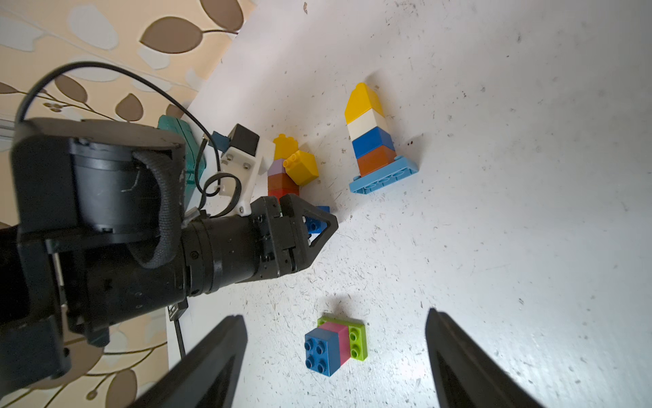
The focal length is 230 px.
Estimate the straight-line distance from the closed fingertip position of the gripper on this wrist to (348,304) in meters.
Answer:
0.188

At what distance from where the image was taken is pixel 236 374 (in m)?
0.095

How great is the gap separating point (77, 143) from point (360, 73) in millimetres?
261

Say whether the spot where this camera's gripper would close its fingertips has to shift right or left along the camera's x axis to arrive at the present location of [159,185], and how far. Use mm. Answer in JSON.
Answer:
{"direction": "left", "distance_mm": 101}

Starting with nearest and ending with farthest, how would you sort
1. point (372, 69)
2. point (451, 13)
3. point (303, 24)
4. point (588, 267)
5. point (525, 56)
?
point (588, 267)
point (525, 56)
point (451, 13)
point (372, 69)
point (303, 24)

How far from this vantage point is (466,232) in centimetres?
20.3

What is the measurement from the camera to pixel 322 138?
310 millimetres

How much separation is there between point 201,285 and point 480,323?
0.756 ft

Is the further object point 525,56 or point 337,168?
point 337,168

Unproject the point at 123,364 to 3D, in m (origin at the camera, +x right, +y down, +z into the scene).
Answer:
(-0.534, 0.394, 0.585)

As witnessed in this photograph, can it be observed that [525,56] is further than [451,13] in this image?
No

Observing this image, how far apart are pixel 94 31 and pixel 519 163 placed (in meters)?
0.679

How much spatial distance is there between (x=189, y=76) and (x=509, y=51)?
0.613 metres

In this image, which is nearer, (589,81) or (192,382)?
(192,382)

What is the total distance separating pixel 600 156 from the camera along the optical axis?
158 mm

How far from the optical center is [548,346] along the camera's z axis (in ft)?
0.550

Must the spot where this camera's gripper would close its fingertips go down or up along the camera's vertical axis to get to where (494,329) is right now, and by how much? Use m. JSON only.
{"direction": "down", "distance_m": 0.049}

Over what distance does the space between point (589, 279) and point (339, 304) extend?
21.8 cm

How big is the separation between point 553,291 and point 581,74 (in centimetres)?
15.0

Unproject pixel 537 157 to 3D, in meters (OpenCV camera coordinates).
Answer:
(0.161, -0.030, 0.178)

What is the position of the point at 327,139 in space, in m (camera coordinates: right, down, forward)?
(-0.005, -0.075, 0.304)

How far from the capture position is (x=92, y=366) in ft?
1.794

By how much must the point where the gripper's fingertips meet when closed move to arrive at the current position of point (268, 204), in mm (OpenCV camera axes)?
(-57, -46, 111)

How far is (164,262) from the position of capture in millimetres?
146

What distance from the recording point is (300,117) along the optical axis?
0.338m

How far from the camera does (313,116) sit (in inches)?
12.67

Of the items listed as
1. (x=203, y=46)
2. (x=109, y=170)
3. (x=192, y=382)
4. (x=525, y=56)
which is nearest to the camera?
(x=192, y=382)
